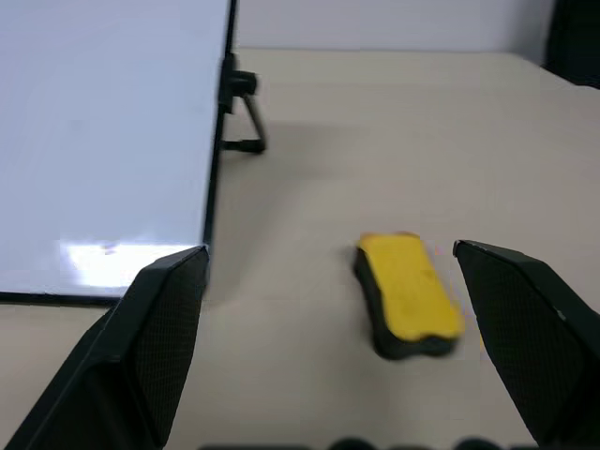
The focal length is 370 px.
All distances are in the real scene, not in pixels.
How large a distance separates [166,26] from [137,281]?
0.20m

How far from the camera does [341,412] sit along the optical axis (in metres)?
0.15

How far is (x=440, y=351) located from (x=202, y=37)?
218 millimetres

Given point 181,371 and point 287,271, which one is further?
point 287,271

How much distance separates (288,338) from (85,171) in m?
0.14

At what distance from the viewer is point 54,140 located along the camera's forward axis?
0.20 m

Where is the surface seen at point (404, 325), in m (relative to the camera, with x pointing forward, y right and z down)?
(0.173, 0.051, 0.047)

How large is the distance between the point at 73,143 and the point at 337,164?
0.19m

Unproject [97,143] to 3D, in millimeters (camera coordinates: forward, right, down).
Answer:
(201, -108, -44)

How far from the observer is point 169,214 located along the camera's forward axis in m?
0.19

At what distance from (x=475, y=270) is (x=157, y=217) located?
0.15 m

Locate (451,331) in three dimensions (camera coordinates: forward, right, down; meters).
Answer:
(0.172, 0.073, 0.050)

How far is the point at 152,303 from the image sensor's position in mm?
68

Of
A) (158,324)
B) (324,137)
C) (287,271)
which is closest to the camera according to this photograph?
(158,324)

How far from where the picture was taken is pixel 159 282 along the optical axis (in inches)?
2.89

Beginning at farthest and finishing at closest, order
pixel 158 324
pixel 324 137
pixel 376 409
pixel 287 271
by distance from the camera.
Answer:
pixel 324 137 > pixel 287 271 > pixel 376 409 > pixel 158 324

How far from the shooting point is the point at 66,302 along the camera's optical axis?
182 mm

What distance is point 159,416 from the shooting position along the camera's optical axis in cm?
6.8

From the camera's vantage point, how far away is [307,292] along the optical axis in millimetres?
205

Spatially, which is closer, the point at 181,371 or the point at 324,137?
the point at 181,371

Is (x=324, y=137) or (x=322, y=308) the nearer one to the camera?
(x=322, y=308)

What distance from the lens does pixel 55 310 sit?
0.603 feet

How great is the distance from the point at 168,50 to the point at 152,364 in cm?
20.6
